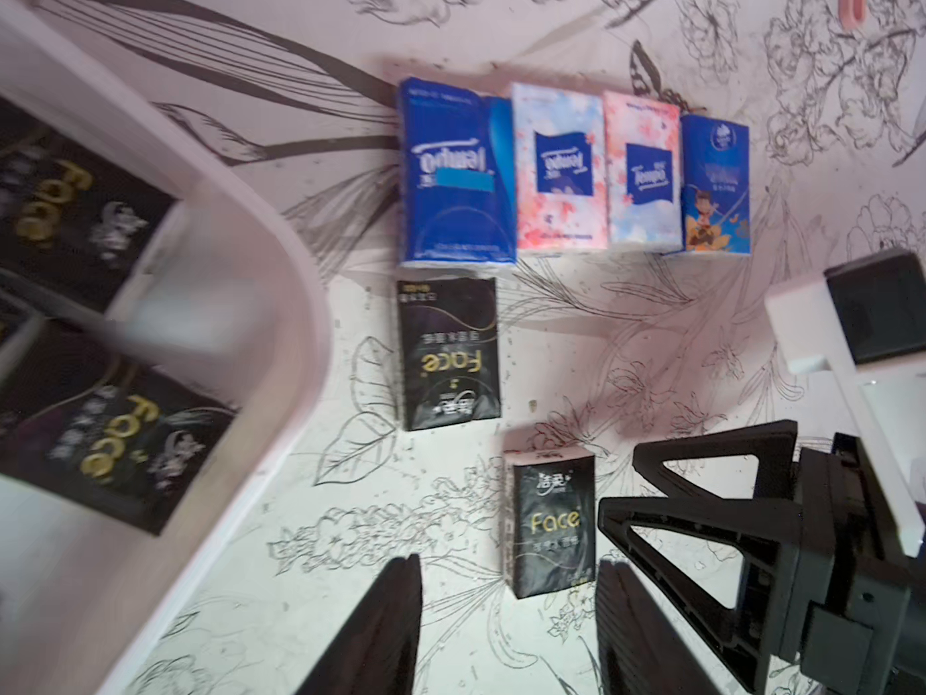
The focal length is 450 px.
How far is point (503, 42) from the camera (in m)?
0.233
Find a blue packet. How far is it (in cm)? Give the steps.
Location: (459, 143)
Edge pixels: (401, 172), (513, 171)
Apparent size = √((513 − 401)² + (172 − 171)²) = 112 px
Real size ≈ 5.0 cm
Distance from the camera = focal length × real size ÷ apparent size = 450 × 5.0 ÷ 112 = 20.1 cm
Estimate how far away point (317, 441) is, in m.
0.201
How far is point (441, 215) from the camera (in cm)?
19.1
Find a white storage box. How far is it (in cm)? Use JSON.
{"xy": [88, 584], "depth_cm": 16.5}
